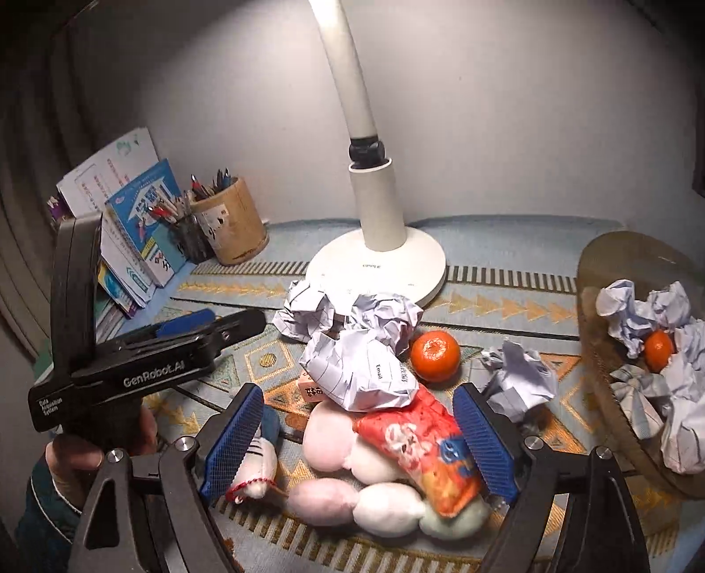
[request] Which one is more in the foreground, pixel 357,460 or pixel 414,208?
[reply] pixel 357,460
[request] Is pixel 365,278 or is pixel 356,346 the farther one from the camera?
[reply] pixel 365,278
[request] quick check: pixel 440,89 or pixel 271,109 closer to cam?
[reply] pixel 440,89
[request] How far away from the viewer does pixel 573,230 sit? (Unit: mm)
[reply] 266
[request] What is the direct line distance between pixel 414,208 and pixel 365,278? (Unit: mm)
[reply] 135
